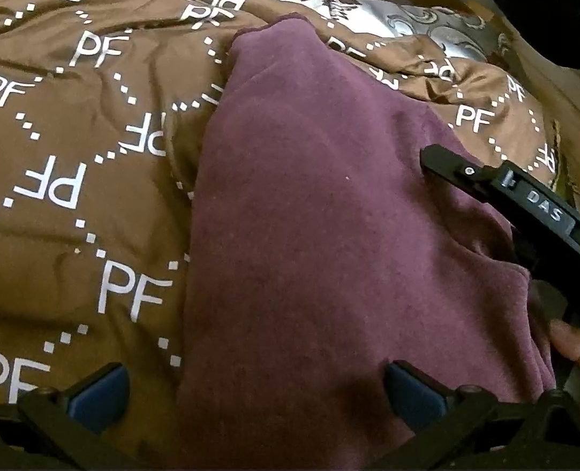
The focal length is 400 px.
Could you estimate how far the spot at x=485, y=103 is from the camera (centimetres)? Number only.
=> 32.8
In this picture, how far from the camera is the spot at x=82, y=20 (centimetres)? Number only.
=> 19.8
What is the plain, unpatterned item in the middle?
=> A piece of cloth
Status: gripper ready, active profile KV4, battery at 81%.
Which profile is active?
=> The active profile is KV4.
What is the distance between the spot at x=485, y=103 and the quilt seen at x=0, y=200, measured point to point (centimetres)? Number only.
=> 38.0
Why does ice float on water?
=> Ice floats because it is less dense than liquid water.
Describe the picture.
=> A plain maroon cloth lies on brown fabric printed with white letters, with dark gripper fingers at the bottom and a black device at the right.
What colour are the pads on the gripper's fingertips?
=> Dark blue
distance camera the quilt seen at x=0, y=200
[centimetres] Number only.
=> 14.7
